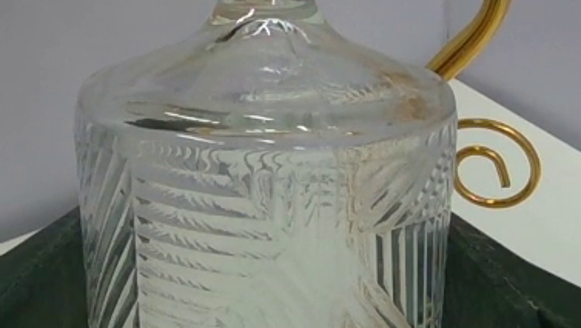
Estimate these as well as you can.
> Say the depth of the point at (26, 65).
54.1 cm
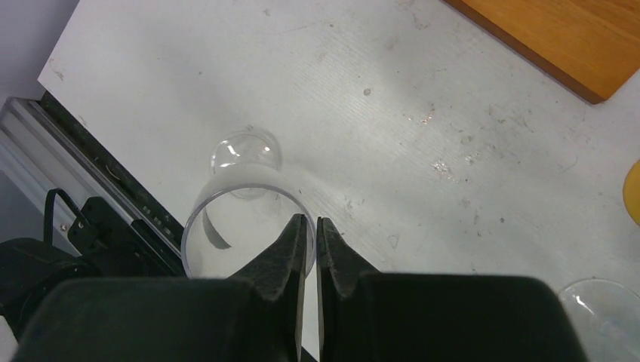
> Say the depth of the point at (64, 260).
27.8 cm
